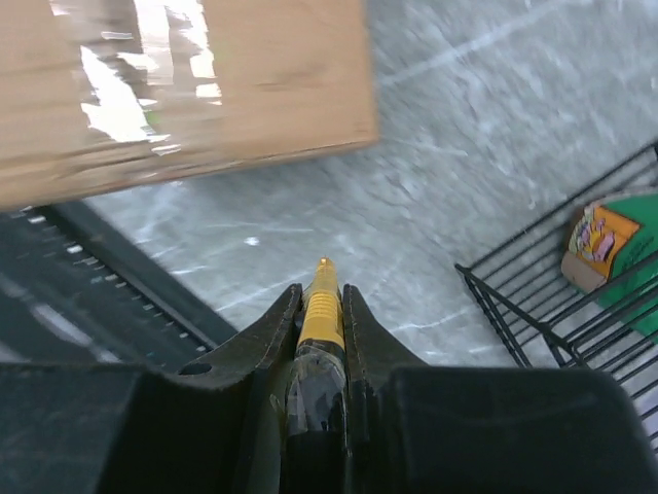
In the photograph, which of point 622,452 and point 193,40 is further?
point 193,40

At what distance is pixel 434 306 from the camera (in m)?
0.394

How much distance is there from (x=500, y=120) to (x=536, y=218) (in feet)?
0.325

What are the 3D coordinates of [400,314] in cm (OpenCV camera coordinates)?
(6.2, 6.8, 39.3)

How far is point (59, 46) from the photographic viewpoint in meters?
0.152

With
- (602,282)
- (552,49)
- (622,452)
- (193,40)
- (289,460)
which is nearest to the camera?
(622,452)

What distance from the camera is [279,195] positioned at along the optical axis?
1.172 feet

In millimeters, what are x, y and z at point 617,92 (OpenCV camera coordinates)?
(255, -139, 363)

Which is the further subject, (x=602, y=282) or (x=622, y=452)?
(x=602, y=282)

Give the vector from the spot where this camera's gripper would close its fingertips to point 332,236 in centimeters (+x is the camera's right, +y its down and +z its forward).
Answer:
(0.1, -2.6, 22.0)

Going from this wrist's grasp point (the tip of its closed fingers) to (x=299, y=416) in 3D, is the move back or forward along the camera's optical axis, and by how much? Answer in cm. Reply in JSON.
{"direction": "back", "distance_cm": 7.1}

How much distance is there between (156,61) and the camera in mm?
156

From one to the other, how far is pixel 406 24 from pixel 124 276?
12.95 inches

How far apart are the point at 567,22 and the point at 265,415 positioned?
0.413 m

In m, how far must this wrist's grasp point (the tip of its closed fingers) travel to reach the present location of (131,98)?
0.107

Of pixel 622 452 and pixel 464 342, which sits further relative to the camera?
pixel 464 342

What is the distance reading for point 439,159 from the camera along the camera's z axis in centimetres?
36.3

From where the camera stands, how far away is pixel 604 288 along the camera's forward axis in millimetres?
256

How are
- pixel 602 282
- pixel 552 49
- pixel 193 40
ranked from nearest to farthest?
pixel 193 40
pixel 602 282
pixel 552 49

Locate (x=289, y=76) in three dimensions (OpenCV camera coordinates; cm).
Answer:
(-1.9, -6.7, 16.2)

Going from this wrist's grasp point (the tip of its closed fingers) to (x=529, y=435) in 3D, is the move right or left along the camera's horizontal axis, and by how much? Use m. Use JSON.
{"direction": "right", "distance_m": 0.020}

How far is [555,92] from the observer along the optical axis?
1.176ft

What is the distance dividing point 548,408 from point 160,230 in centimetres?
36.8

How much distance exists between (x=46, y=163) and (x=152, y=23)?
6.9 cm

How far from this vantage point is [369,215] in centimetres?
36.8

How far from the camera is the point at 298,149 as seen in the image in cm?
16.8

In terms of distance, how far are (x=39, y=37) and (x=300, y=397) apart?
6.55 inches
